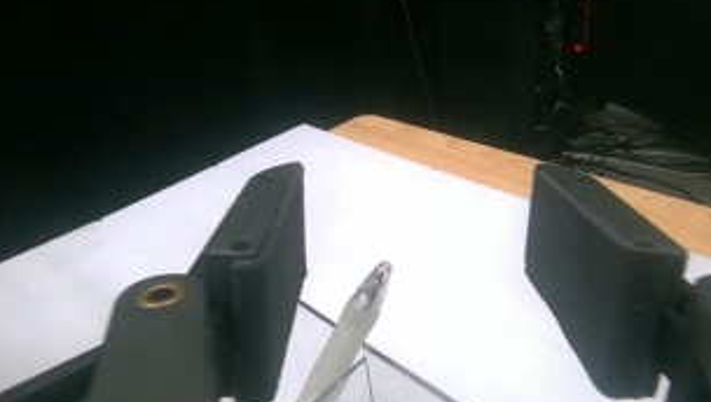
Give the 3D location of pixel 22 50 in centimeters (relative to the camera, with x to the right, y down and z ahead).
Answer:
(-49.4, -22.4, 74.4)

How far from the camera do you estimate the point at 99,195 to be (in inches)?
35.17

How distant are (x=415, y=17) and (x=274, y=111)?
1.760 feet

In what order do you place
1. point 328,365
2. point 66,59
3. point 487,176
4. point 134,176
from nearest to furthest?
point 328,365 → point 487,176 → point 66,59 → point 134,176

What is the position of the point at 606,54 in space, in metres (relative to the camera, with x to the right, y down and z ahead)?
(0.939, -0.546, 1.848)

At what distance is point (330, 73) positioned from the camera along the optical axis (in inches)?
50.90

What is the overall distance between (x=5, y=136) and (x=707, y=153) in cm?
195.7

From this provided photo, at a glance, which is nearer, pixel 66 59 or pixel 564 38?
pixel 66 59

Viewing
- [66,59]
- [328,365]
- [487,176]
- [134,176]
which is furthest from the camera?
[134,176]

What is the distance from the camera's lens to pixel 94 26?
81.4cm

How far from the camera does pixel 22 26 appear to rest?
2.412ft

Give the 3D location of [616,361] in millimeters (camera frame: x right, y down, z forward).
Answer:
(38, 23, 75)

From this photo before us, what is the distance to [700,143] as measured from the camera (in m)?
1.69

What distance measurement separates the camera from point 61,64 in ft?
2.60

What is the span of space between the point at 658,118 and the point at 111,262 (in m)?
1.88

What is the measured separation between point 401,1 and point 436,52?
0.651 ft

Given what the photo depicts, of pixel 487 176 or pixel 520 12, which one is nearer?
pixel 487 176

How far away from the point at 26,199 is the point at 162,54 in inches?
13.12

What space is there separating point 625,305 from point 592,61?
210.9 cm

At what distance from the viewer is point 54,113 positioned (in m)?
0.80

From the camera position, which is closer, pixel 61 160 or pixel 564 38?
pixel 61 160

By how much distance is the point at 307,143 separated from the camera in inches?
22.48

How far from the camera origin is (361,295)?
166 mm
